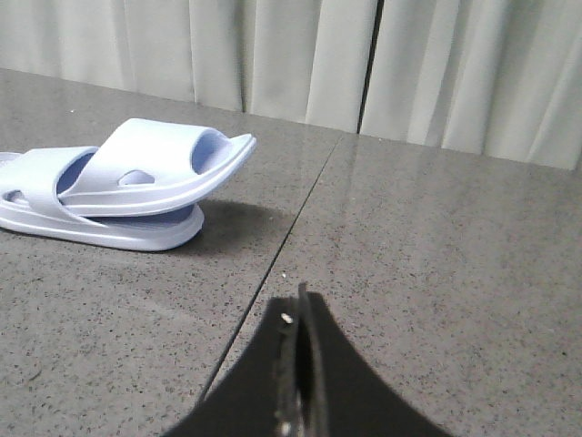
Ranking the spot at pixel column 228, row 259 and the spot at pixel column 55, row 337 by depth, the farther comes out as the spot at pixel column 228, row 259.
From the camera's viewpoint, the farther of the spot at pixel column 406, row 297 and the spot at pixel column 227, row 89 is the spot at pixel column 227, row 89.
The camera sees the spot at pixel column 511, row 271 at a depth of 427 millimetres.
